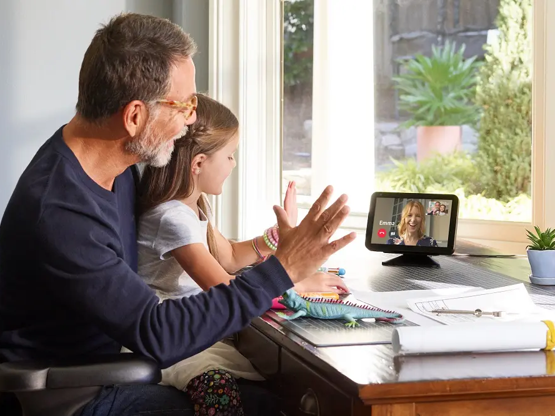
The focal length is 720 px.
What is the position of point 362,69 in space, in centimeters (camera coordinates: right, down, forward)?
(37, -60, 311)

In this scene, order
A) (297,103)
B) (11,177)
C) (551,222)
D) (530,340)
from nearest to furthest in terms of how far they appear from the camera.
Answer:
(530,340), (551,222), (11,177), (297,103)

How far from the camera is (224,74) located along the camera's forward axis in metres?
2.99

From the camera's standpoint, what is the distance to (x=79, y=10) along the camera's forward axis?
2825 mm

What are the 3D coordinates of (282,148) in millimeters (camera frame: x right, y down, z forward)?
(21, -257, 3131)

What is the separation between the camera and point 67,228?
1169mm

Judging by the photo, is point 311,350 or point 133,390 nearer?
point 311,350

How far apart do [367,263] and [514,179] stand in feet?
3.03

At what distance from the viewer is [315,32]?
3172 mm

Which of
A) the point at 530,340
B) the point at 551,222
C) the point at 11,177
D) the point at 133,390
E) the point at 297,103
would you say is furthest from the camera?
the point at 297,103

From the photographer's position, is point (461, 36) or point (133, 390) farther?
point (461, 36)

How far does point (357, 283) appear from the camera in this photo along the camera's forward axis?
63.8 inches

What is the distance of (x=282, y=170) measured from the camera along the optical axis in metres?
3.21

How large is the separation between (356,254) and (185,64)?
37.7 inches

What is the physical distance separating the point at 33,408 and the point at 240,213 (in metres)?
1.90

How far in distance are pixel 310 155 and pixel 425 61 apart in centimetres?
65

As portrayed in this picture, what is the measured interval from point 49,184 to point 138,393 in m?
0.40

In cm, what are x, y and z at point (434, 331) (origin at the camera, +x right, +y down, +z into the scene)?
(22, 18, 102)

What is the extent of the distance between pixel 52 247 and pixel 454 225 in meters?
1.10

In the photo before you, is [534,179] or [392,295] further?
[534,179]

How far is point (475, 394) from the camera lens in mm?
927

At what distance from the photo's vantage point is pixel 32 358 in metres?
1.19

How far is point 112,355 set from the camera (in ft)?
3.84
